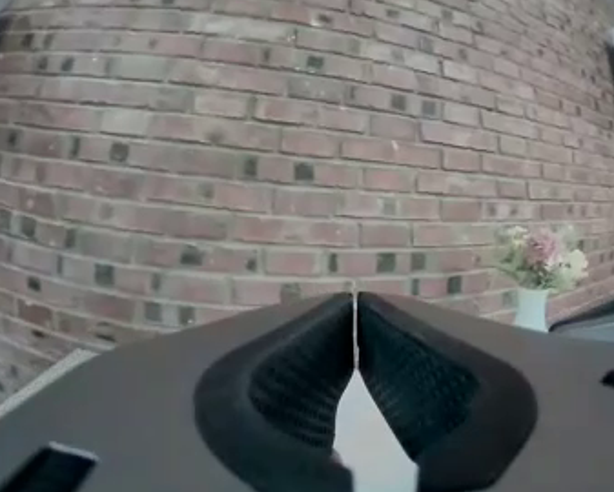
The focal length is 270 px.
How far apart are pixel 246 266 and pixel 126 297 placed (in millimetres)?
256

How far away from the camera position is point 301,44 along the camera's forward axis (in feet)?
1.615

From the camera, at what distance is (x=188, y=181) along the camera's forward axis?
20.37 inches

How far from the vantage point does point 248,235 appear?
1.797ft

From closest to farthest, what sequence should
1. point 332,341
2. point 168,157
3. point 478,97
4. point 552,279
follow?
point 332,341, point 552,279, point 168,157, point 478,97

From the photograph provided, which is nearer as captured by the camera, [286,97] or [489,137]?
[286,97]

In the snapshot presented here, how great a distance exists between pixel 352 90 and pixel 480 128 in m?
0.362

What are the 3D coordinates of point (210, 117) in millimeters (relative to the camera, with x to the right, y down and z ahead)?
(-201, -244, 501)

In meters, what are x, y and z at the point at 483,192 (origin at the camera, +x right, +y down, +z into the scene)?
(0.447, -0.115, 0.603)

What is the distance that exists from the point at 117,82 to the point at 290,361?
25.97 inches

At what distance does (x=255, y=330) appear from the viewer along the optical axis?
0.086 metres

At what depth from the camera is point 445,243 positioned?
1.995 ft

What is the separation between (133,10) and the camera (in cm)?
43.6

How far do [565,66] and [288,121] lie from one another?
1046 mm

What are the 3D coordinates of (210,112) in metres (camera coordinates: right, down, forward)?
(-0.202, -0.255, 0.499)

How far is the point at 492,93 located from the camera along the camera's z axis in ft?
1.848

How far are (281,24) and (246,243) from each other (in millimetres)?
481

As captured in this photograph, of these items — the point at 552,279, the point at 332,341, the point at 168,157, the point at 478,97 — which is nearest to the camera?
the point at 332,341

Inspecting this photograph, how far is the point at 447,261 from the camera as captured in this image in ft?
2.019

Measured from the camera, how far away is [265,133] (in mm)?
518

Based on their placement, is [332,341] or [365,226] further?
[365,226]

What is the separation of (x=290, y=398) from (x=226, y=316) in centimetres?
51.7
